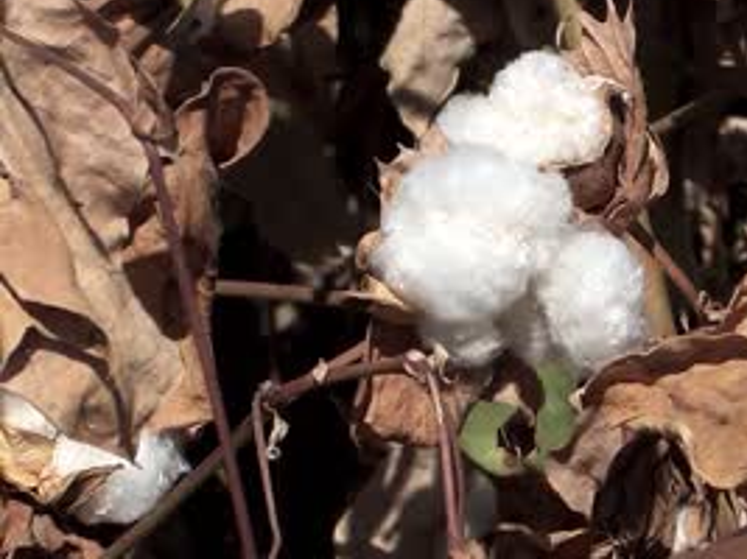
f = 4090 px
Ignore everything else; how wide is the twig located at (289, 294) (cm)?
0.4 centimetres
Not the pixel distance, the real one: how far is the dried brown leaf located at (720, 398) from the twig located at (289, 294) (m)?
0.131 metres
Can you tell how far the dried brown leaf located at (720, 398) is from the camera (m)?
0.978 metres
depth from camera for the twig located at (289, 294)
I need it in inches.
41.2 inches
